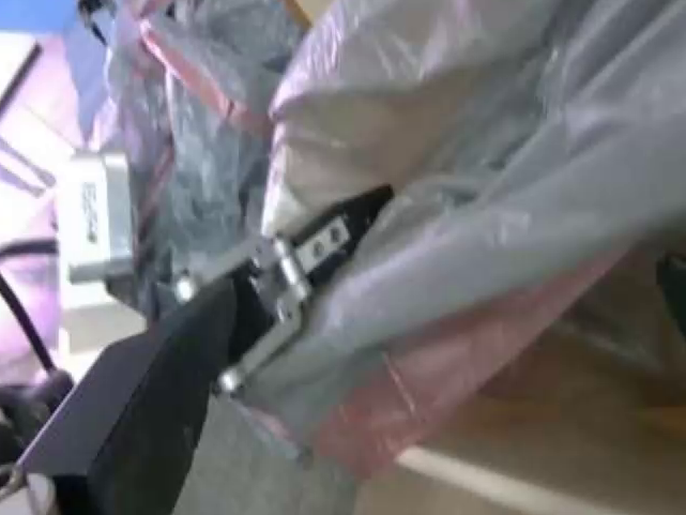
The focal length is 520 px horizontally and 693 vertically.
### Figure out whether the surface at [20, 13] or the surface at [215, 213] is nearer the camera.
The surface at [215, 213].

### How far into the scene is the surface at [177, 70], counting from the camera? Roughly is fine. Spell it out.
Eighty-three centimetres.

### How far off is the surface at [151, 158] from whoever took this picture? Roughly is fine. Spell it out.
Ninety-nine centimetres.

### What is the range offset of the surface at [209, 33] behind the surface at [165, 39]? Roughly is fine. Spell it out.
Fourteen centimetres.

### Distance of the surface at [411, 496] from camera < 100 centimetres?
Yes.

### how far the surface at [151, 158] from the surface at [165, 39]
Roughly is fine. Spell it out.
Twenty centimetres.

